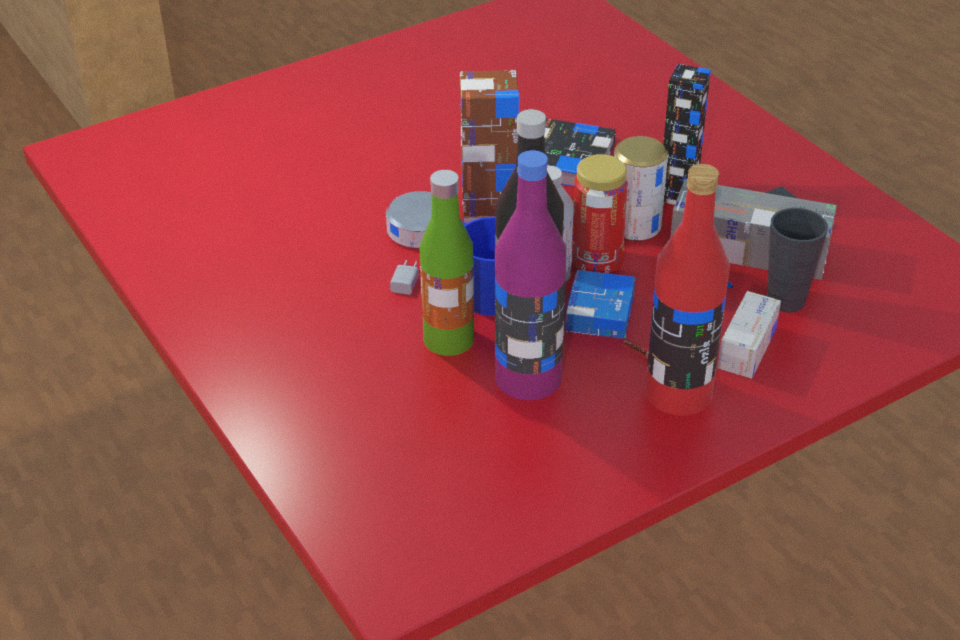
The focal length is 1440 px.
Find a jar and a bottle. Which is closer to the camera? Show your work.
Jar: at (599, 214), depth ~ 172.3 cm
Bottle: at (530, 290), depth ~ 151.9 cm
Depths: 151.9 < 172.3
Closer: bottle
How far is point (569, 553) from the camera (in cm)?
145.9
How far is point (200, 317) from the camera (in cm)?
173.7
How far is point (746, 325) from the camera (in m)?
1.651
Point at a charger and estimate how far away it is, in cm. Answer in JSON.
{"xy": [404, 279], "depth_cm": 176.2}
